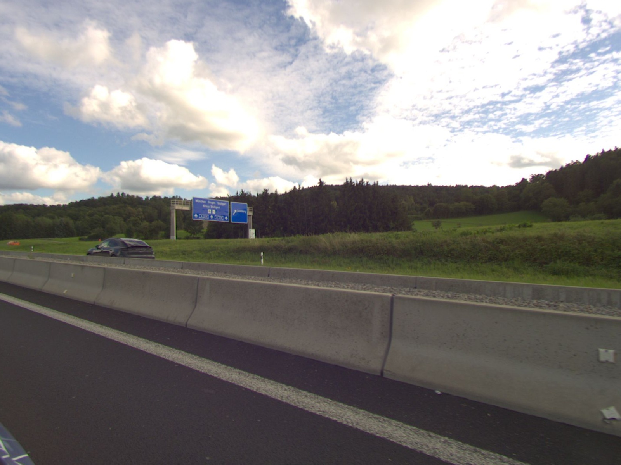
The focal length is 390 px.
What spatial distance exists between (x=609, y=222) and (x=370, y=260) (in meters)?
15.1

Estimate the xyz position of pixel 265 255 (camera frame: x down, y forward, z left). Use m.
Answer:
(1.89, 32.69, 3.83)

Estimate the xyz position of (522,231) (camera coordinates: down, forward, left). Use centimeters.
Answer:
(-4, 2583, -1382)

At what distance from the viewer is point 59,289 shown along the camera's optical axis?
385 inches

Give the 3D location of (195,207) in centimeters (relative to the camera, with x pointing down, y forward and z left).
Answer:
(-449, 6912, 2089)

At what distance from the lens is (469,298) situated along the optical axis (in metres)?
5.34

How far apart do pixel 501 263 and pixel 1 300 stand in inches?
856

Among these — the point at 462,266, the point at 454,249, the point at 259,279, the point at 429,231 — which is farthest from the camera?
the point at 429,231

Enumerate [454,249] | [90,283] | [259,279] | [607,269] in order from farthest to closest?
[454,249] → [607,269] → [90,283] → [259,279]

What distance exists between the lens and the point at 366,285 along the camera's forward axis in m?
6.89

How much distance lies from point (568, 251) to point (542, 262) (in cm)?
125

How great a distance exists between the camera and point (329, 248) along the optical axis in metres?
29.2

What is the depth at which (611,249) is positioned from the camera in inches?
754

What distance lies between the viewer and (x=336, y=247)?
95.9 feet

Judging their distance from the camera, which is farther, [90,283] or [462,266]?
[462,266]

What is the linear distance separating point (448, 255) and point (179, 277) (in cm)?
1874

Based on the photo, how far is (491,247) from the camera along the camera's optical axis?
73.6 feet

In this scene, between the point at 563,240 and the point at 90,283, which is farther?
the point at 563,240

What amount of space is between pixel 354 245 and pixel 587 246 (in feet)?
44.3

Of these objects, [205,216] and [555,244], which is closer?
[555,244]

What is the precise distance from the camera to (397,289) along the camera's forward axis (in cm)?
628

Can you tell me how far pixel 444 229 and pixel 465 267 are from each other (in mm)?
11415

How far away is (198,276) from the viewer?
29.1 feet
